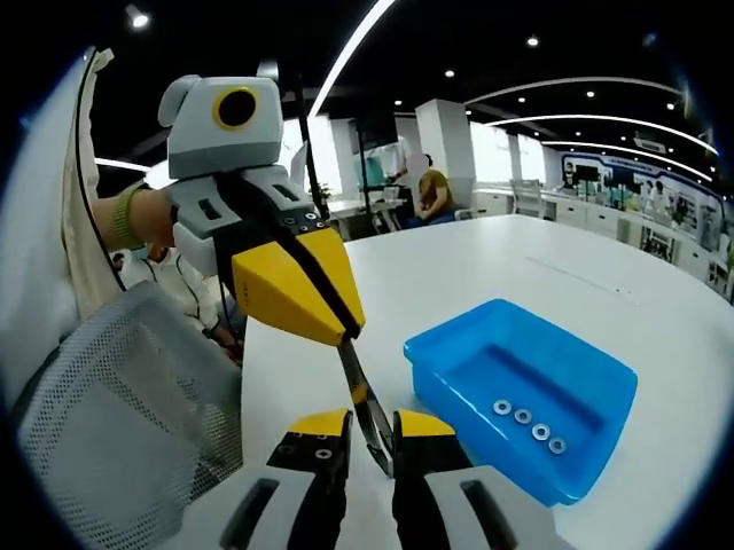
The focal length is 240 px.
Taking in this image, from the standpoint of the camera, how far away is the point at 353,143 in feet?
6.013

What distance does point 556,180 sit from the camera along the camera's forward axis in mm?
4693

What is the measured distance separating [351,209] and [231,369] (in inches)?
77.56

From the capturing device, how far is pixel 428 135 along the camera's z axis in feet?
11.391

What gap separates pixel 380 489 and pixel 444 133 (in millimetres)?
4264

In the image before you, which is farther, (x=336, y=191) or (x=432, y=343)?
(x=336, y=191)

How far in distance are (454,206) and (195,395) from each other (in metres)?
2.442

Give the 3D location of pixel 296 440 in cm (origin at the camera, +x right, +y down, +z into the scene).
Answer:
(-2.6, 5.1, 7.0)

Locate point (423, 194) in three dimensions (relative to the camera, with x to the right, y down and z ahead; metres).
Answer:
(0.501, -0.924, 2.102)

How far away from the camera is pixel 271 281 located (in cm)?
8.0

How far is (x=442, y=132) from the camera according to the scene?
316.8 centimetres

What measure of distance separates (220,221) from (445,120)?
4.311m

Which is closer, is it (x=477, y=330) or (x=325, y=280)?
(x=325, y=280)

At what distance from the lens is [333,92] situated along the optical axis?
2.824m

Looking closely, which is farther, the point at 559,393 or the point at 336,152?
the point at 336,152

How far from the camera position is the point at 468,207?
218.2 cm

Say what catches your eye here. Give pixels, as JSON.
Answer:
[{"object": "grey mesh chair", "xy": [116, 379]}]

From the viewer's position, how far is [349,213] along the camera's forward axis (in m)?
2.030
